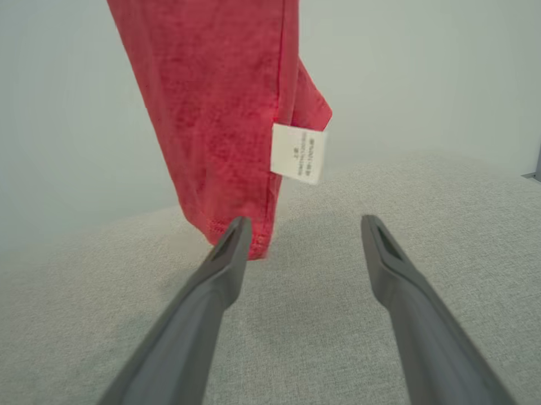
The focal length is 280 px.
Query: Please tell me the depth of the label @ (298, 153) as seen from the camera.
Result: Approximately 14.1 centimetres.
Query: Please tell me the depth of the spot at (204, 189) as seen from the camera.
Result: Approximately 17.1 centimetres.
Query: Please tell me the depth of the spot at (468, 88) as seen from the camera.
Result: Approximately 74.3 centimetres.
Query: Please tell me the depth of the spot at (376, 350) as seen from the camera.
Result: Approximately 21.1 centimetres.
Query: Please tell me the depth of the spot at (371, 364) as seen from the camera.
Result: Approximately 20.4 centimetres.
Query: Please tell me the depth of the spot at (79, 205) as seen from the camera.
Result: Approximately 92.4 centimetres.
